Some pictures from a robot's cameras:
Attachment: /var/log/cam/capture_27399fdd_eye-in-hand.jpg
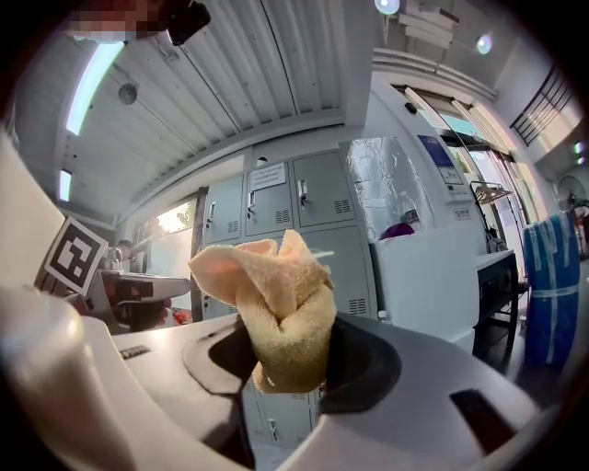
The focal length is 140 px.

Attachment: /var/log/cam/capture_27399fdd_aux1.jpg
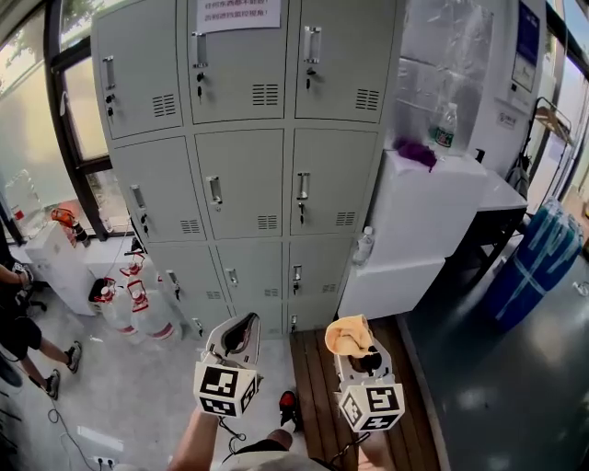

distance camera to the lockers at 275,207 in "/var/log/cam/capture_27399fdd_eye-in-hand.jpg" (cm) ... 68.5
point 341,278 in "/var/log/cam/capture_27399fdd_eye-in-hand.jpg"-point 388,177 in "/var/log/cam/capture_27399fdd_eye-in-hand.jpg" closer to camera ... point 341,278 in "/var/log/cam/capture_27399fdd_eye-in-hand.jpg"
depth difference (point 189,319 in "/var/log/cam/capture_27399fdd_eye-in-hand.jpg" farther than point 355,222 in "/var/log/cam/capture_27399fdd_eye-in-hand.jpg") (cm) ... 78.2
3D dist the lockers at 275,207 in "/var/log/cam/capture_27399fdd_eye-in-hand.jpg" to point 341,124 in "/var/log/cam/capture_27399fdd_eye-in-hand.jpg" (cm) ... 144.5
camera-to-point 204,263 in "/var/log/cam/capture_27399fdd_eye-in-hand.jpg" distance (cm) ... 7.9
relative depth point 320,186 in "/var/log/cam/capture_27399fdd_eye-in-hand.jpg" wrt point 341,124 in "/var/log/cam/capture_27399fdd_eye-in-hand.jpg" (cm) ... -61.5
